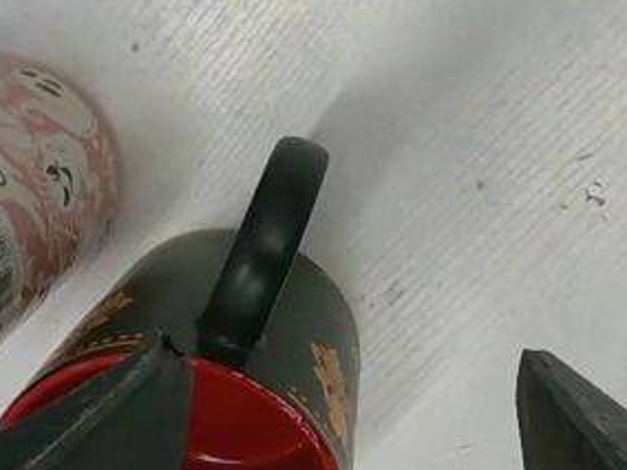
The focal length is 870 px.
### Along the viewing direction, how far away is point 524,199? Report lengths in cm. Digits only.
31.8

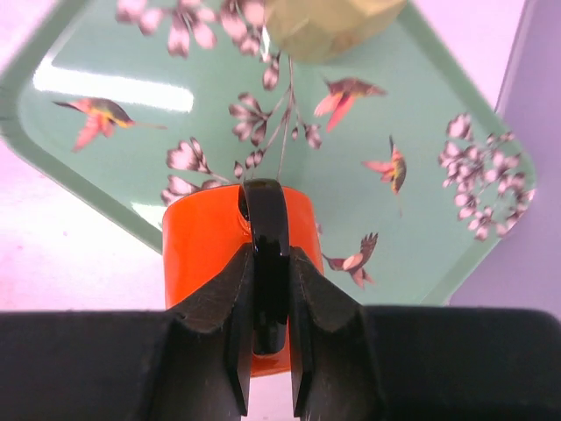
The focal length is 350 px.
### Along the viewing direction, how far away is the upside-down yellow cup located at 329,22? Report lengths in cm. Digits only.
21.3

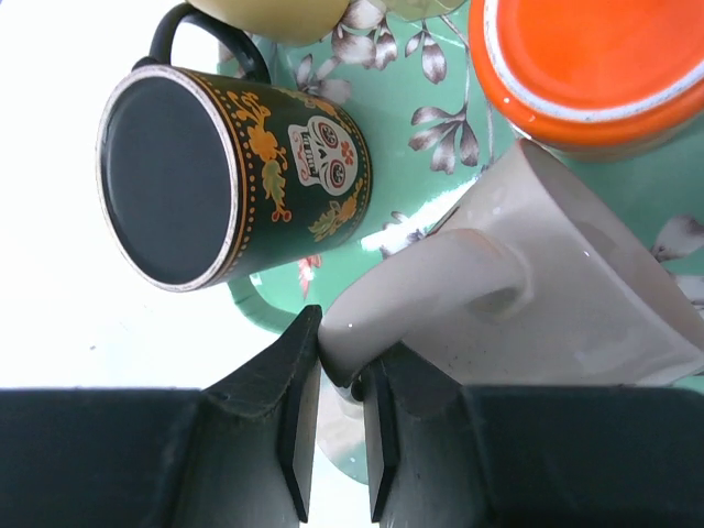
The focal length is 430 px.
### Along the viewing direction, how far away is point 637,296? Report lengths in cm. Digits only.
10.0

